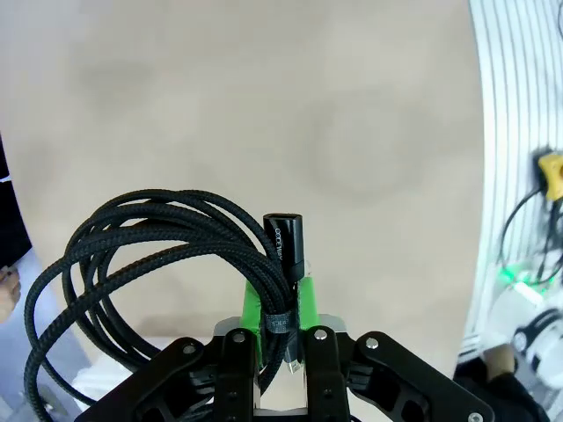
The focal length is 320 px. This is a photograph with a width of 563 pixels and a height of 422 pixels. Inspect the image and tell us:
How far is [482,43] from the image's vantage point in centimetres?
39.8

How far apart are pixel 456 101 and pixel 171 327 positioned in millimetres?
447

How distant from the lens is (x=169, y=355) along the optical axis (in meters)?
0.094

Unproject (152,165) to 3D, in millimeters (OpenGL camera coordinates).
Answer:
(-136, 55, -319)

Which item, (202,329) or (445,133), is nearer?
(445,133)

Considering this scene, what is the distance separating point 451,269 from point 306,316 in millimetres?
332

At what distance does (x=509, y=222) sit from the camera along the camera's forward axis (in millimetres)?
510

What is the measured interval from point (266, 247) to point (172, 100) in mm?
232

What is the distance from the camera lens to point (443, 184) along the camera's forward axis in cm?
33.1

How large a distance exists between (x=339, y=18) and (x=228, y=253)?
0.270m

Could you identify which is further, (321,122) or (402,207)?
(402,207)

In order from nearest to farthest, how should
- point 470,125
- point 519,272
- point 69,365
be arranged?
point 470,125
point 519,272
point 69,365

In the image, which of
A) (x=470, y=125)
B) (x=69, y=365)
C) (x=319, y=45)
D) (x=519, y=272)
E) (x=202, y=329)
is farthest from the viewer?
(x=69, y=365)

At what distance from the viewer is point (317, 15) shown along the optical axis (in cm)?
26.8

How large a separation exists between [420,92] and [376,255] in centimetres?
19.0

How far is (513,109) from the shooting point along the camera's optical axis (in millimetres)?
437

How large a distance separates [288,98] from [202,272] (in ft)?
0.712

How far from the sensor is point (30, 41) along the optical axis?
25.6 centimetres

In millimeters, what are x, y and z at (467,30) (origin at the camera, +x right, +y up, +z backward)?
(209, 209, -268)

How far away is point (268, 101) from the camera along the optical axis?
29.9cm

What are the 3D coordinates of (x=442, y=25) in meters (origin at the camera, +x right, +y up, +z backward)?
(0.174, 0.207, -0.267)

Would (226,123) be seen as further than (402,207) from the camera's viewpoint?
No

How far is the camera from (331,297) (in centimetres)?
37.9
